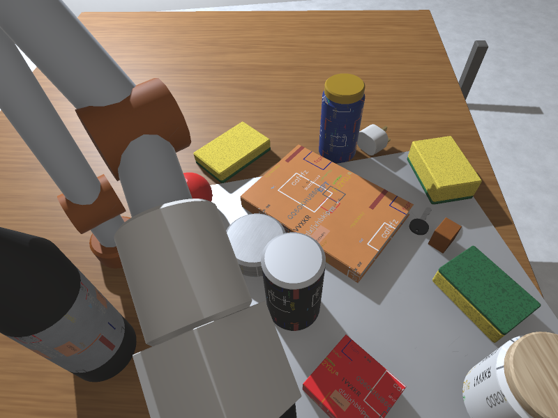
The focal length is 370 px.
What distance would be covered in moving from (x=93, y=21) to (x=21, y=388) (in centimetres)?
90.4

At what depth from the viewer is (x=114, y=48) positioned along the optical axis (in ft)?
2.901

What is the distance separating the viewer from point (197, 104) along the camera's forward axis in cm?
74.0

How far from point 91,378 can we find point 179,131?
32.2 centimetres

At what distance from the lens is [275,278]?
36.3 cm

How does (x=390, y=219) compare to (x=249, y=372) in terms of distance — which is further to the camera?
(x=390, y=219)

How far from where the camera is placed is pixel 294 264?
37.1cm

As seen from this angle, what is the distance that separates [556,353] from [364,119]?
1.573ft

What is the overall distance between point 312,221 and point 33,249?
1.089ft

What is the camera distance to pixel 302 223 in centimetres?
52.1

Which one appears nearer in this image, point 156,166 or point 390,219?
point 156,166

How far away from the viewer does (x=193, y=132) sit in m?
0.688

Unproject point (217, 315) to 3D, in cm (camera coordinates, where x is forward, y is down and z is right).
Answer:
(20.5, 5.9, -3.4)

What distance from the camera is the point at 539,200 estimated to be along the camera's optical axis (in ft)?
4.549

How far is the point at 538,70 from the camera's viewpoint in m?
1.893

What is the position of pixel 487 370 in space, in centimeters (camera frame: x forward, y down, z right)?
(35.1, 15.2, 19.6)

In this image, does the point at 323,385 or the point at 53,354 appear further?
the point at 323,385
